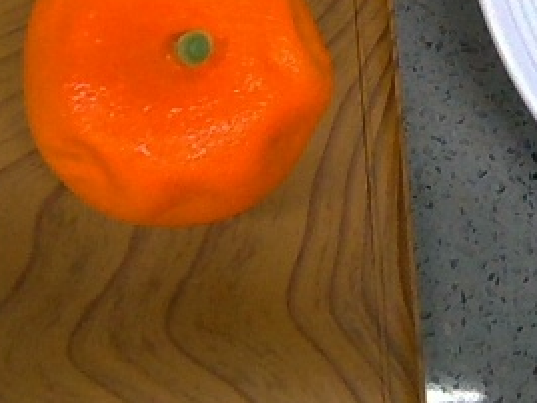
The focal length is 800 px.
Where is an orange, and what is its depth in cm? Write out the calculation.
Position in the image: (177, 71)
Edges: (36, 142), (305, 7)
Apparent size = sqrt((305 - 36)^2 + (142 - 7)^2) = 301 px
Physical size ≈ 6.9 cm
Distance from the camera = focal length * physical size / apparent size = 800 * 6.9 / 301 = 18.3 cm
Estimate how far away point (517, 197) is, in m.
0.243
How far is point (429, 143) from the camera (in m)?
0.246
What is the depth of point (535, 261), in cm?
23.8
